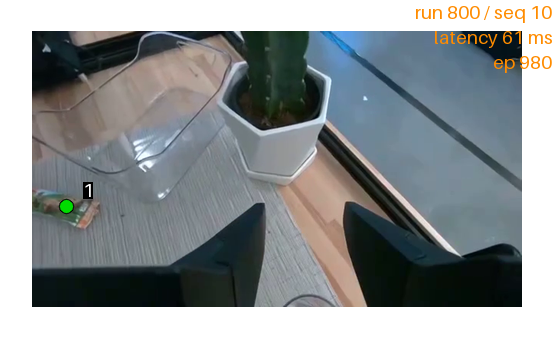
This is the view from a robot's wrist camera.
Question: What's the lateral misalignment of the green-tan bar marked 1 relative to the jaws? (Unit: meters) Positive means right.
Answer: -0.313

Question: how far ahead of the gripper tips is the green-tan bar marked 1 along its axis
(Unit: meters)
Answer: 0.208

